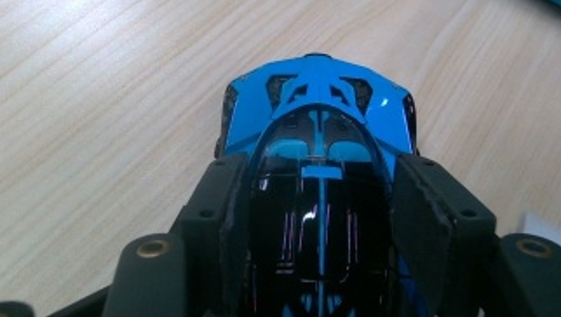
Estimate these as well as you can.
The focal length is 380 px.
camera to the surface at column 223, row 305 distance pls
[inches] 2.8
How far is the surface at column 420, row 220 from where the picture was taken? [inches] 3.1
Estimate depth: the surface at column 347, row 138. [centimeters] 10.7
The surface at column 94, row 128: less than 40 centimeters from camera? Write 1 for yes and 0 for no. 1
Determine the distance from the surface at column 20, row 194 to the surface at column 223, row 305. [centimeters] 11.0
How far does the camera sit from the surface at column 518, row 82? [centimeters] 16.8
